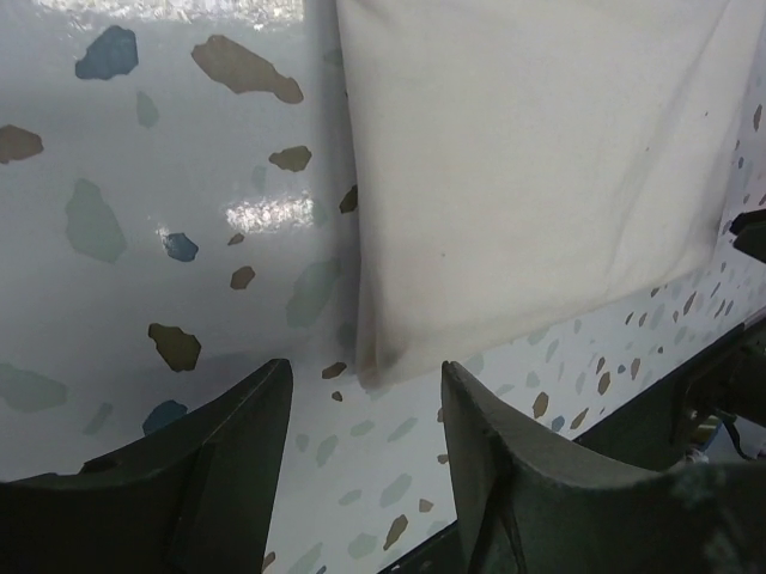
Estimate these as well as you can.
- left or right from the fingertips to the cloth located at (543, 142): right
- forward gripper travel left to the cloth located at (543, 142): 3 in
